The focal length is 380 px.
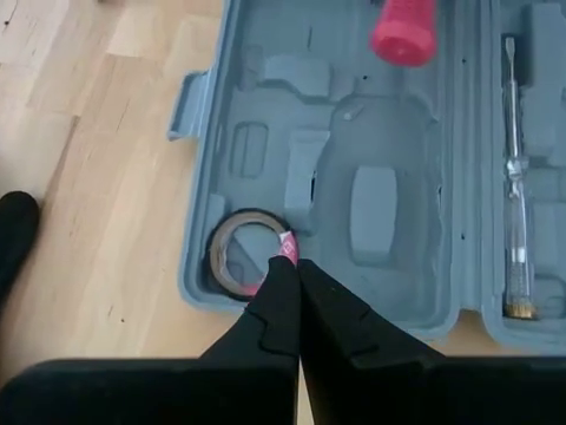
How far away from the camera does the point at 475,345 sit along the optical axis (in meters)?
0.180

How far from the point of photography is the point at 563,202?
0.185m

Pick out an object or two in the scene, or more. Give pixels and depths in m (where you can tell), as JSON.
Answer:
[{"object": "tape ring", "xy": [242, 250]}, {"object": "screwdriver", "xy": [518, 202], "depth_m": 0.185}]

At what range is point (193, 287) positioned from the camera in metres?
0.176

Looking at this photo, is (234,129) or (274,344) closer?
(274,344)

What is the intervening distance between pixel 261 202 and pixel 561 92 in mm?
156

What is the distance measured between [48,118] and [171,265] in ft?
0.427

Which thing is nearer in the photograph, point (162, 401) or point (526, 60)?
point (162, 401)

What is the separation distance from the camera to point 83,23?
25.2 cm

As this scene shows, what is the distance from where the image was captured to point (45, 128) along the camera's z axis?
23.4 cm

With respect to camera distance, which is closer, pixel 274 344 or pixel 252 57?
pixel 274 344

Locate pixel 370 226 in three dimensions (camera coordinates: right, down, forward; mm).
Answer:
(42, 7, 187)

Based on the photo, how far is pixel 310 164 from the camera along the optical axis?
19.5cm

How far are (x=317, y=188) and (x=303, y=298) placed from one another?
0.378 ft

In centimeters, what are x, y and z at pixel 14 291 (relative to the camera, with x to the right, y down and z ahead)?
(-15.4, 4.5, 20.8)

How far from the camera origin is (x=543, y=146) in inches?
7.51

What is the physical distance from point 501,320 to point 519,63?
0.421 ft

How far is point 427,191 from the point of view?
19.3cm
